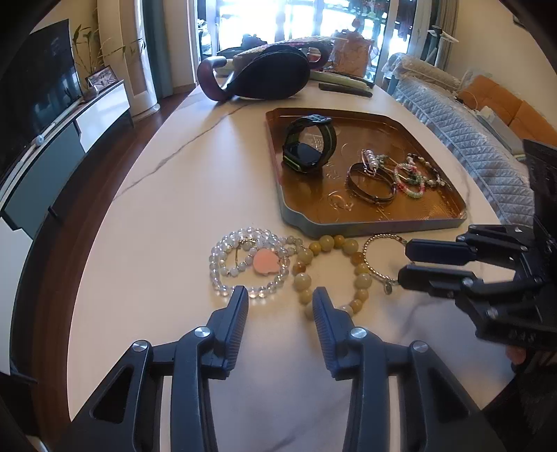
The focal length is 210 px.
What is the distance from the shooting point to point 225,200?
0.205m

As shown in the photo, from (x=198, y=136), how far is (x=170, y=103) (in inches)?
66.89

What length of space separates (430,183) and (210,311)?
0.305 m

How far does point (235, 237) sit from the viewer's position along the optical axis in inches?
7.11

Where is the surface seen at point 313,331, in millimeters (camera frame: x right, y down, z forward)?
(24, 68, 138)

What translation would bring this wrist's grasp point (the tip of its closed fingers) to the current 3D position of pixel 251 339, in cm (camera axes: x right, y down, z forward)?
(-1.9, 3.6, 0.3)

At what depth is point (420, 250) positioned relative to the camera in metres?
0.140

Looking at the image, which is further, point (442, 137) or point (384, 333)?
point (442, 137)

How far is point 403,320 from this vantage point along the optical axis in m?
0.142

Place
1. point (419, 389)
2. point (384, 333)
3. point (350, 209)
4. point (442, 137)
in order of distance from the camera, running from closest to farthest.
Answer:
point (419, 389) → point (384, 333) → point (350, 209) → point (442, 137)

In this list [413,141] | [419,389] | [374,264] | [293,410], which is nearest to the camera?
[419,389]

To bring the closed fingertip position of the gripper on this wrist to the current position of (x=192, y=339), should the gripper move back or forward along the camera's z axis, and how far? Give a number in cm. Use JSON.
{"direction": "back", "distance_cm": 5.8}

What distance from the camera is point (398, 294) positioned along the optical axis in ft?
0.508

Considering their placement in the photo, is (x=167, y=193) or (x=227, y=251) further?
(x=167, y=193)

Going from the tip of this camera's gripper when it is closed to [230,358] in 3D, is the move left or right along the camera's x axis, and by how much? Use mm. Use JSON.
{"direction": "left", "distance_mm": 19}

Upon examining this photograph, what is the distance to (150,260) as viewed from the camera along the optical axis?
0.164m

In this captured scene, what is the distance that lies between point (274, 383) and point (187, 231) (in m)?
0.145

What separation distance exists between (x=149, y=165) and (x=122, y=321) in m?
0.204

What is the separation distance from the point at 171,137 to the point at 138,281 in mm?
243

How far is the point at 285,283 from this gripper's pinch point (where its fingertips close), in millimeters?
29

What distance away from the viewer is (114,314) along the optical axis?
0.432 ft

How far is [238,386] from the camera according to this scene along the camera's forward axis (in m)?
0.114

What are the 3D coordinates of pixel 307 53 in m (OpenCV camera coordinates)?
(0.100, -0.638, 0.543)

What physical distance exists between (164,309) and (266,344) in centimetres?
8.2

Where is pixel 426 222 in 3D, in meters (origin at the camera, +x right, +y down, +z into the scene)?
(0.152, -0.013, 0.185)

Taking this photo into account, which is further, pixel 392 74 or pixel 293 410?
pixel 392 74

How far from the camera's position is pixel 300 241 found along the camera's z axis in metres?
0.179
